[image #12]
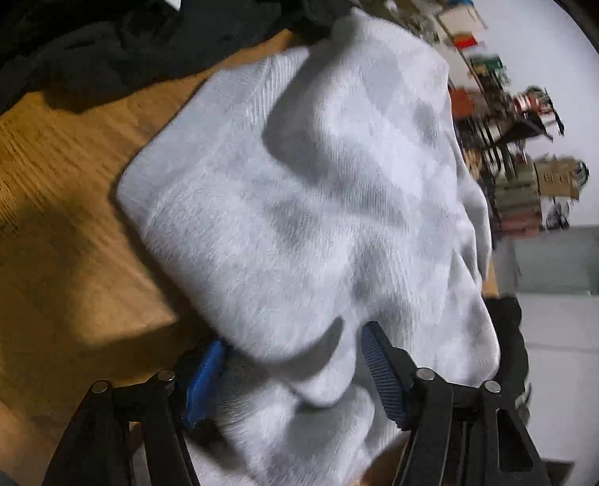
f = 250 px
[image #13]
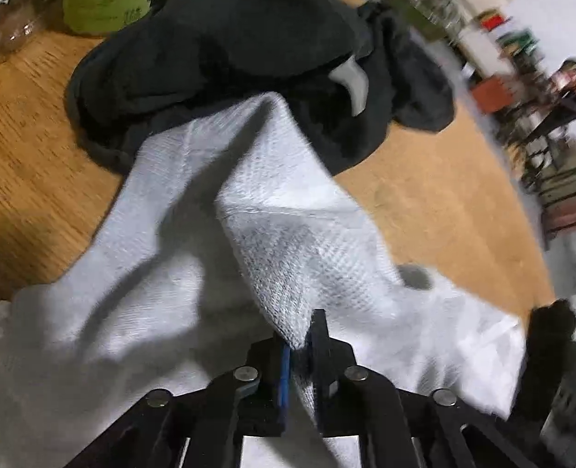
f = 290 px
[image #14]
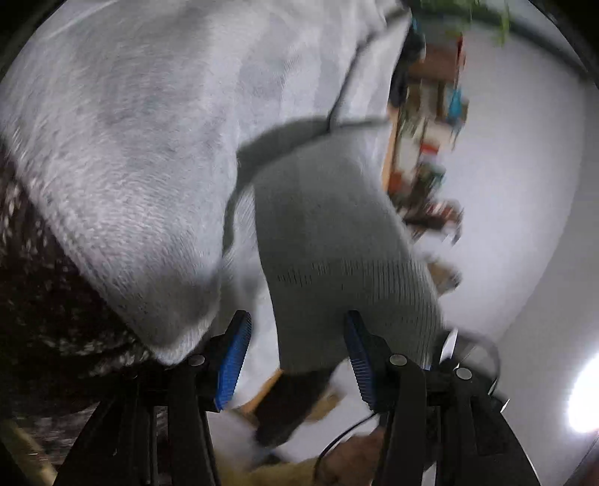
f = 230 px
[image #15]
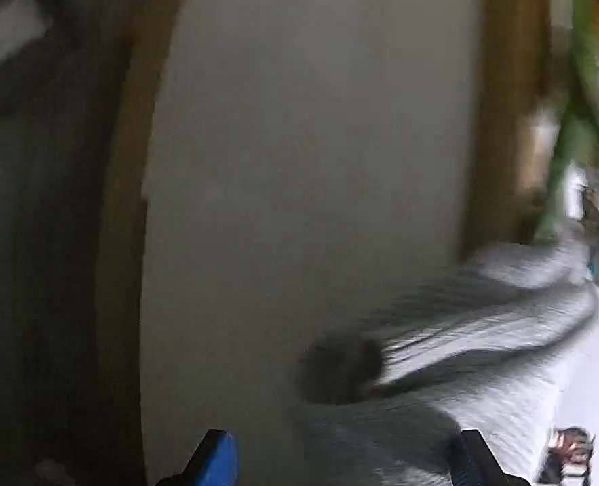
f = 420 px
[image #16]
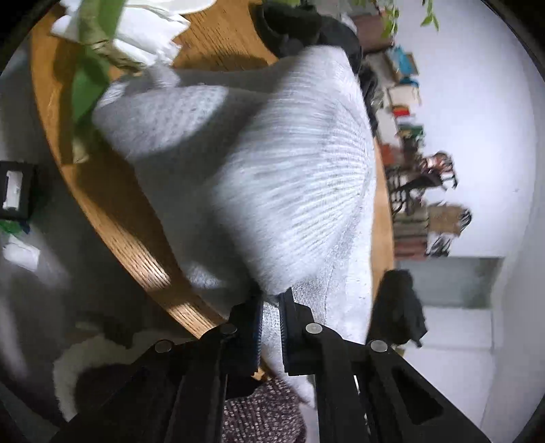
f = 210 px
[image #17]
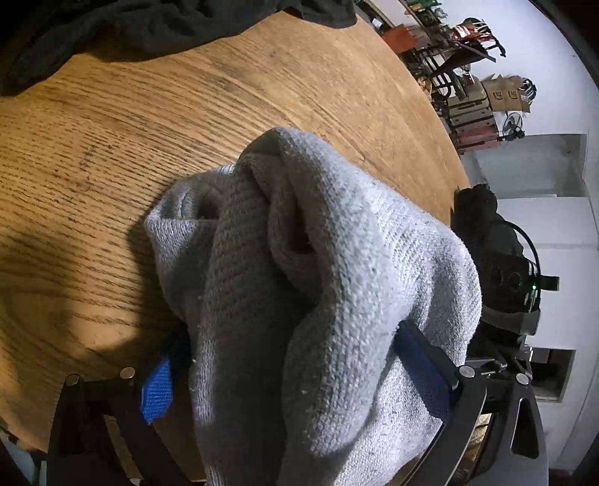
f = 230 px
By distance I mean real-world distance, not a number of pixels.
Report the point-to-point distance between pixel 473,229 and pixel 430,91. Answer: ~1.95 m.
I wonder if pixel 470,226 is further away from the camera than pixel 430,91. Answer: No.
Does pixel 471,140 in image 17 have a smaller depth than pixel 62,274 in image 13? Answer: No.
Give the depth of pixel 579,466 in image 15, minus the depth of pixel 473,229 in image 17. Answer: 1.31 m.
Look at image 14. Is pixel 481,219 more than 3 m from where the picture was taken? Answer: No.
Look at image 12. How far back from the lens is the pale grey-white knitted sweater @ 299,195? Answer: ~0.11 m.
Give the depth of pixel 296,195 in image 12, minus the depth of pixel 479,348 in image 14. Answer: -2.53 m.
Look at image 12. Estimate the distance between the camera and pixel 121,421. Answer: ~0.05 m.
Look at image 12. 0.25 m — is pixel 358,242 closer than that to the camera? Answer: Yes.
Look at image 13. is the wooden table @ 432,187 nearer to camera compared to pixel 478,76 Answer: Yes.
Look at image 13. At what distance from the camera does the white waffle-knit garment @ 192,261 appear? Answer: ~0.15 m.
